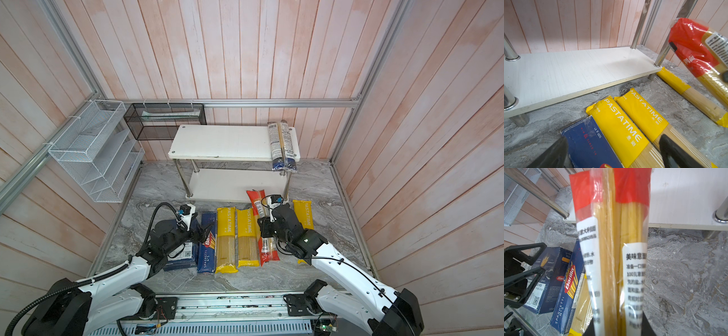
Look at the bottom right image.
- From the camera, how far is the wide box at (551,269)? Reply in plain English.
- Close to 30.5 centimetres.
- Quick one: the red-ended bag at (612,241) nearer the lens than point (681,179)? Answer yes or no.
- yes
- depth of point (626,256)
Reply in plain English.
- About 6.0 centimetres.
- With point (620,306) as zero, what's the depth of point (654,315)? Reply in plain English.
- Point (654,315) is farther by 15.4 centimetres.
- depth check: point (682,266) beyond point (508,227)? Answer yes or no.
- no
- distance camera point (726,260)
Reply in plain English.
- I'd estimate 19.6 centimetres.
